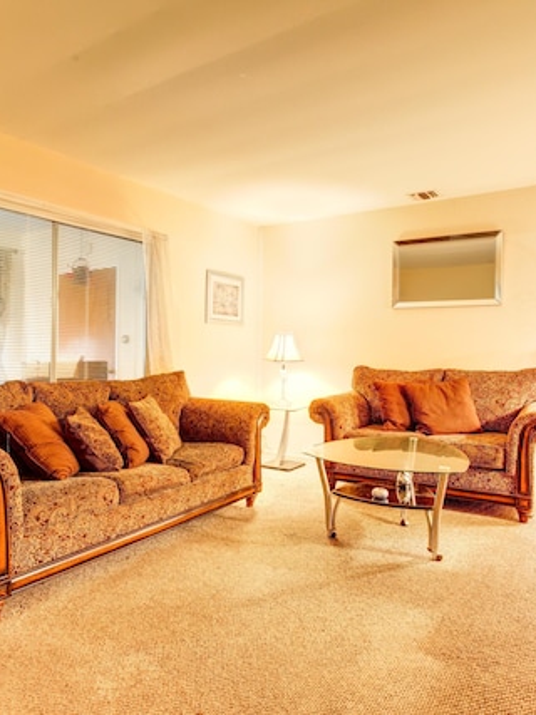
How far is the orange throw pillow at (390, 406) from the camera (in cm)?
405.5
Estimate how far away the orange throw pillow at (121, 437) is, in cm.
298.4
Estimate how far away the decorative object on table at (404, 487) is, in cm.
298.0
